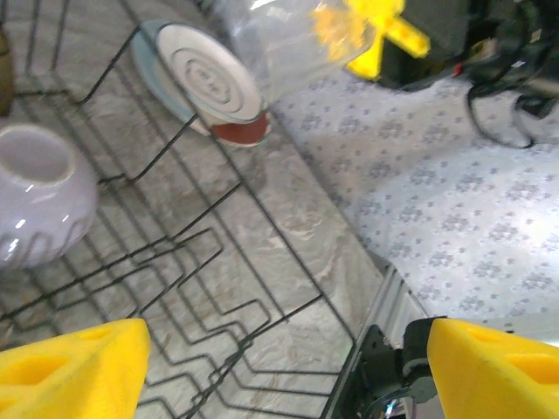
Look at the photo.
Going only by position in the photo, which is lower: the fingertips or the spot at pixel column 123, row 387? The spot at pixel column 123, row 387
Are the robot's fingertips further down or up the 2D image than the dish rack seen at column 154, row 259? Down
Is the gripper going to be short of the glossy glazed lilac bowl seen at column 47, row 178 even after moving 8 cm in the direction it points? Yes
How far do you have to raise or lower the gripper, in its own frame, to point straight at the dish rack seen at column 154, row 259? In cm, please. 13.4 cm down
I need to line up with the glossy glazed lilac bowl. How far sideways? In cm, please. 16.5 cm to the left
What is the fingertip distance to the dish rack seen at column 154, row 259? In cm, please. Roughly 30.6 cm
